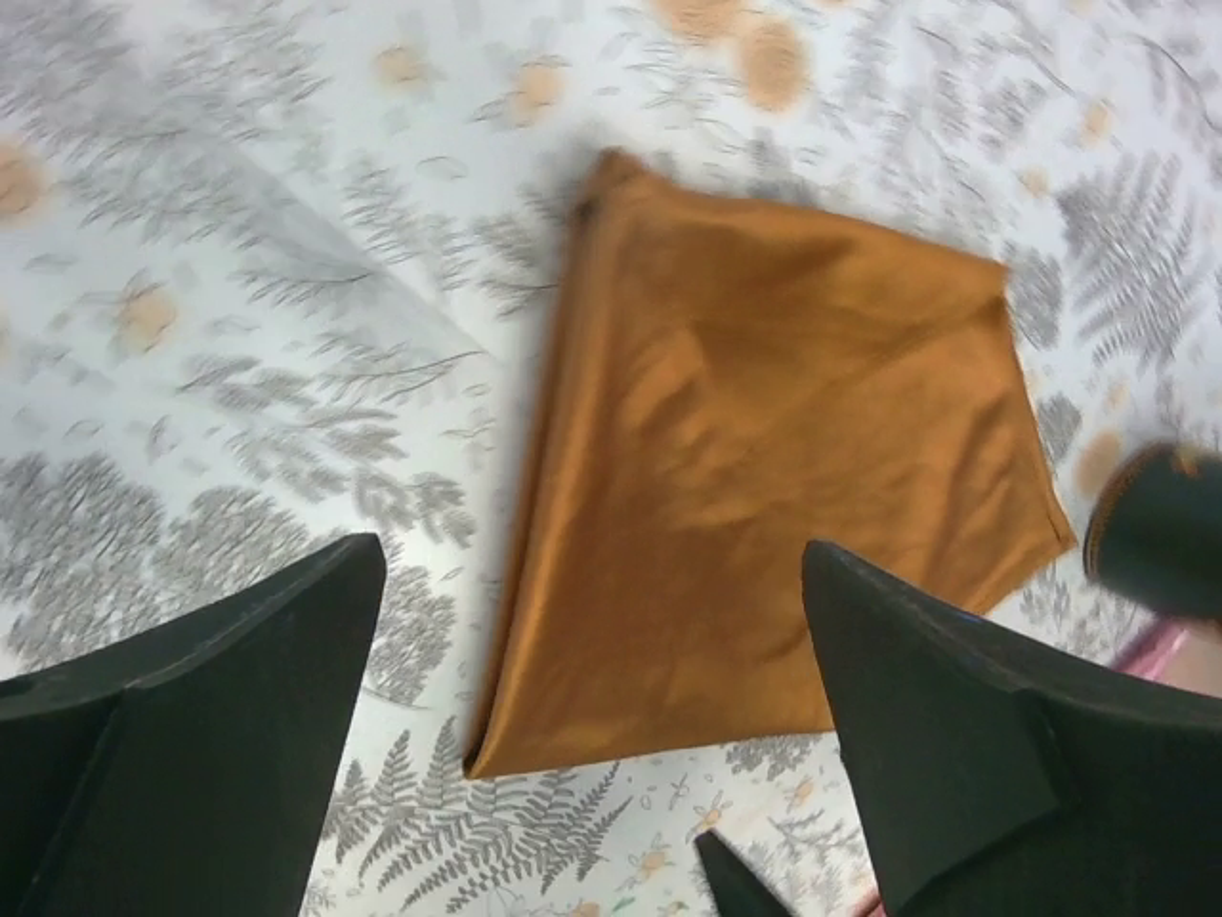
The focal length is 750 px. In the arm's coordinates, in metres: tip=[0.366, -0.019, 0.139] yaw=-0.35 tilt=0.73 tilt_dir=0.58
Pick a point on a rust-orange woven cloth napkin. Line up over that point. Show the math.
Rust-orange woven cloth napkin: at (778, 377)
Where the gripper would land: (424, 422)
Gap right in the image ~ 0.142 m
Gap up in the image ~ 0.005 m
Image right, in the arm's axes = (cos(yaw), sin(yaw)) = (cos(-0.35), sin(-0.35)) = (0.939, -0.343)
Image up, in the arm's axes = (-sin(yaw), cos(yaw)) = (0.343, 0.939)
Move = gap right * image right + gap up * image up = 0.142 * (0.939, -0.343) + 0.005 * (0.343, 0.939) = (0.135, -0.044) m
Goal = tip + move = (0.366, -0.019) + (0.135, -0.044) = (0.501, -0.063) m
Distance to move = sqrt(0.135**2 + (-0.044)**2) = 0.142 m
Lined up before moving (within 0.02 m)? 0.142 >= 0.02, so no
